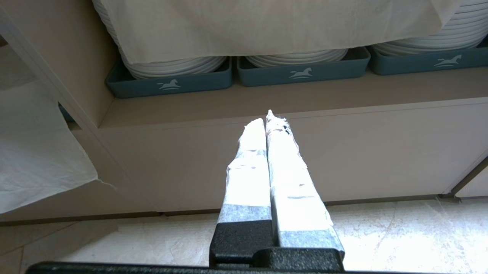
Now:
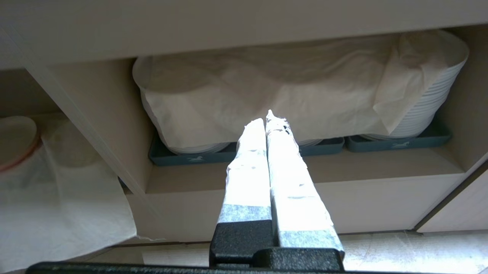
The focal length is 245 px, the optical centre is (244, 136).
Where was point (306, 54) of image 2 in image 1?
out of view
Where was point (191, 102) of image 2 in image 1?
out of view
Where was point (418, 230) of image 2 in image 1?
[455, 195]
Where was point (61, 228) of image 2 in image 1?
out of view
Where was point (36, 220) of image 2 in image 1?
out of view
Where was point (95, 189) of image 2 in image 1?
[28, 121]
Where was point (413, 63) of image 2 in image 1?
out of view
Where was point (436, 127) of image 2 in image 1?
out of view
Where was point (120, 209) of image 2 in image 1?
[69, 149]
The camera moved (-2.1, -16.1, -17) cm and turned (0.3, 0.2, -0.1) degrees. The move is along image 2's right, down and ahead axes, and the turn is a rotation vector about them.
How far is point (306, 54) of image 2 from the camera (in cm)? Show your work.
In image 1: out of view, so can't triangulate
Depth ~ 54.5 cm
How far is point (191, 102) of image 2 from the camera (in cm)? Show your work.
In image 1: out of view, so can't triangulate
Depth ~ 52.5 cm
